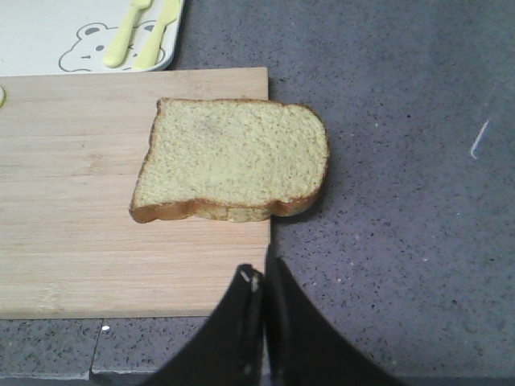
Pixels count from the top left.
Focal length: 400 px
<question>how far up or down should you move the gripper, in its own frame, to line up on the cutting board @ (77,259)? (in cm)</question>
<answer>down: 7.5 cm</answer>
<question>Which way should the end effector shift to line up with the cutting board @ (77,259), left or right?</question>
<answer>left</answer>
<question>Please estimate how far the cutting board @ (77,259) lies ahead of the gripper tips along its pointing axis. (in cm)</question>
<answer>14.2 cm</answer>
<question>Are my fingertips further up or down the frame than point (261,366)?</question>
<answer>up</answer>
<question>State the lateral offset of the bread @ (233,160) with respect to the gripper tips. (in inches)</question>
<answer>left: 0.8 in</answer>
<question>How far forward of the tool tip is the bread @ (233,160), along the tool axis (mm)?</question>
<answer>189 mm</answer>
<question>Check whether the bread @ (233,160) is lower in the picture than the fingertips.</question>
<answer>no</answer>
